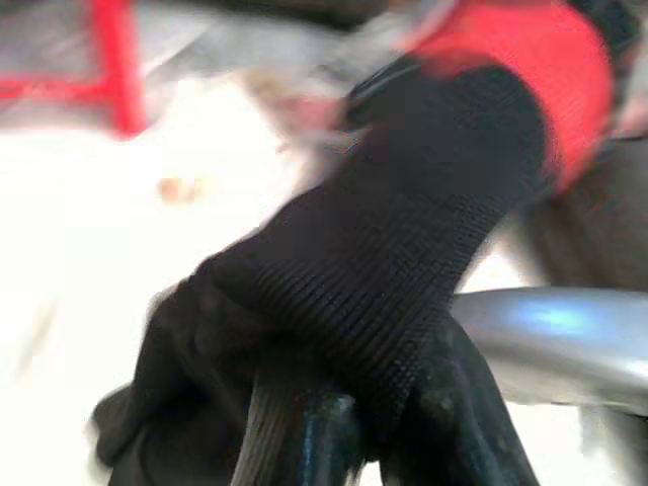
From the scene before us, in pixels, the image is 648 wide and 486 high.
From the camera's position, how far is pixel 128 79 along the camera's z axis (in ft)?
2.596

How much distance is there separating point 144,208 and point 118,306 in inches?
8.36

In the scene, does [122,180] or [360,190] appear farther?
[122,180]

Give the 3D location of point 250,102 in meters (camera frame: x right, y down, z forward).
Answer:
(-0.199, -0.364, 1.074)

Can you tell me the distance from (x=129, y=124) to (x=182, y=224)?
0.240m

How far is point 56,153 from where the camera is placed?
0.838 metres

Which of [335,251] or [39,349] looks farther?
[39,349]

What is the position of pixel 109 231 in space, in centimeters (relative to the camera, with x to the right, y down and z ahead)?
(-42.8, -2.1, 81.0)

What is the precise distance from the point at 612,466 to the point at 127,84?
4.062 ft

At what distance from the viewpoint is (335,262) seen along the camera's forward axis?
6.4cm

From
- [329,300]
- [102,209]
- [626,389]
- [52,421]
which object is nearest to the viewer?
[329,300]

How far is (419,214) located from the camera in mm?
65

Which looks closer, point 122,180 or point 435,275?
point 435,275

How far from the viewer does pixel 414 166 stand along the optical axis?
7.3 cm

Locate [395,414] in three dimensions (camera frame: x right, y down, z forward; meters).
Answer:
(0.009, 0.024, 0.056)

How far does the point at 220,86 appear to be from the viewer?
105.8cm

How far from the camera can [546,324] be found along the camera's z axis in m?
0.298

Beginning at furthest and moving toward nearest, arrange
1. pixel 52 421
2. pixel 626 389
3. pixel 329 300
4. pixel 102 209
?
1. pixel 102 209
2. pixel 52 421
3. pixel 626 389
4. pixel 329 300

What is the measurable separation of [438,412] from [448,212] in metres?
0.030

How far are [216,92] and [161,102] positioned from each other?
142 millimetres

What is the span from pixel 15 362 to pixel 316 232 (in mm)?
792

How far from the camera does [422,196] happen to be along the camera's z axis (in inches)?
2.65

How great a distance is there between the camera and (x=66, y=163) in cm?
83.6
